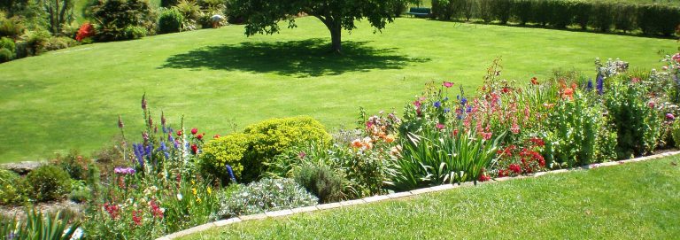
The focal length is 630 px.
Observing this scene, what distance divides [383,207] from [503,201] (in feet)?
3.98

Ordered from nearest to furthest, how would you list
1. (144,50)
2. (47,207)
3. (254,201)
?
(254,201), (47,207), (144,50)

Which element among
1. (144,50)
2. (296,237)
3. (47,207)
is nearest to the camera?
(296,237)

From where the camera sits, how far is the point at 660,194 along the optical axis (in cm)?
668

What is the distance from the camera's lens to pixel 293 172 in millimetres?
7574

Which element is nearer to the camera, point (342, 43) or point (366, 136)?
point (366, 136)

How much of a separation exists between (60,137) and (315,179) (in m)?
7.20

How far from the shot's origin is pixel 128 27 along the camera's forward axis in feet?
95.1

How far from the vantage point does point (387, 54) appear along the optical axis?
22.4 m

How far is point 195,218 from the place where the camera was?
20.4ft

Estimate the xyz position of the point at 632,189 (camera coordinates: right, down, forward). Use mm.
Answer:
(3157, 745, 6840)

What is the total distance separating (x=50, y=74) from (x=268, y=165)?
14.4 m

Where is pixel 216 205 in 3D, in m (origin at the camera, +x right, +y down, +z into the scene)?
(-1.28, 0.88, 6.55)

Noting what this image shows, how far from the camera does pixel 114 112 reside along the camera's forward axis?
14062 mm

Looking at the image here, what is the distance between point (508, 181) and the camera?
7176mm

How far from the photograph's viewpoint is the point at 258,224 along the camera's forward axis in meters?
5.96

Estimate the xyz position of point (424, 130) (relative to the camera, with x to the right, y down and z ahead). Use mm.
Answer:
(1082, 136, 8109)

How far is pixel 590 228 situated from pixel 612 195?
1.12m

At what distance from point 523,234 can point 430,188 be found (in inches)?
62.8

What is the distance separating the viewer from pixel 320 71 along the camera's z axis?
1900 cm

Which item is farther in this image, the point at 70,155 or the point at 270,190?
the point at 70,155

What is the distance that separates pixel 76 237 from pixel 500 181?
4467mm

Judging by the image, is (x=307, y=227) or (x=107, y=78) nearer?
(x=307, y=227)
